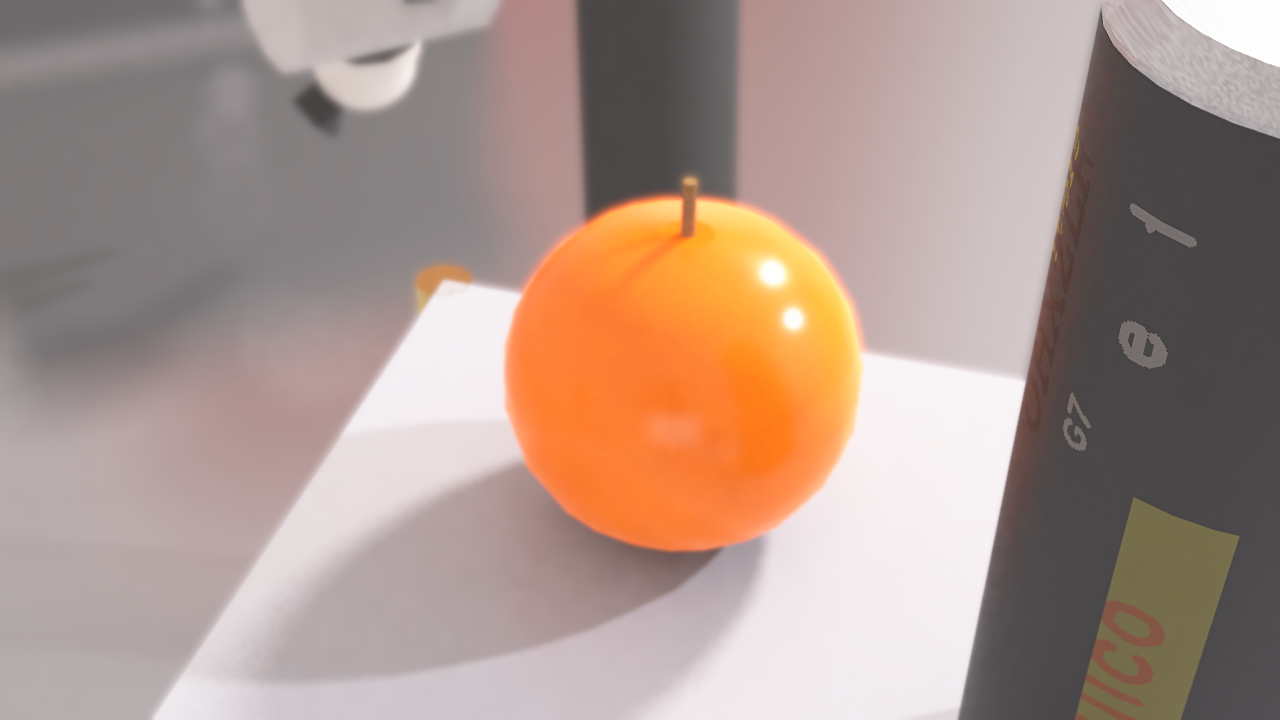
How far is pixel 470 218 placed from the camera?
4.204ft

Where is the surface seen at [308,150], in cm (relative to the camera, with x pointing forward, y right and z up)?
(136.2, -27.5, 17.4)

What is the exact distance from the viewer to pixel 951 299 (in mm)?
1204

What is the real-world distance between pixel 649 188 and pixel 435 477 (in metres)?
0.436

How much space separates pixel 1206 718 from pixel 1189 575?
2.3 cm

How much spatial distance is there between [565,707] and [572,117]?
3.877 feet

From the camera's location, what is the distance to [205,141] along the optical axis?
4.497 ft

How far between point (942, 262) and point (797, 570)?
980 mm

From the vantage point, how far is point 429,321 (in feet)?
1.148

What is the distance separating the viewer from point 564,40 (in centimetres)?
153.5

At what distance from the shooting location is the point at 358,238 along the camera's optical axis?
1256mm

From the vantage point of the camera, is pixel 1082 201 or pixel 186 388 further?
pixel 186 388

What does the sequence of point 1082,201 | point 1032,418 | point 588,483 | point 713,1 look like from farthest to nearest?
1. point 713,1
2. point 588,483
3. point 1032,418
4. point 1082,201

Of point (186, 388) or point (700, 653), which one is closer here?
point (700, 653)

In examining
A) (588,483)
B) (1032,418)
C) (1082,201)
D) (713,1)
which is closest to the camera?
(1082,201)

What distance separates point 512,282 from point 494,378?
34.71 inches

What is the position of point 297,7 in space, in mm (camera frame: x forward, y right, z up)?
(745, -156, 160)

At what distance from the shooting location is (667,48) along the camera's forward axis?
69.4cm

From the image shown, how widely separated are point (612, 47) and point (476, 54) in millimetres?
833

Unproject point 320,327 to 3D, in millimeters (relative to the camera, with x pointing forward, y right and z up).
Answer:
(1162, -226, 23)

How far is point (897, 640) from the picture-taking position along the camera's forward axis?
0.912ft

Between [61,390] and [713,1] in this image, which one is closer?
[713,1]

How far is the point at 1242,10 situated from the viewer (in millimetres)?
166
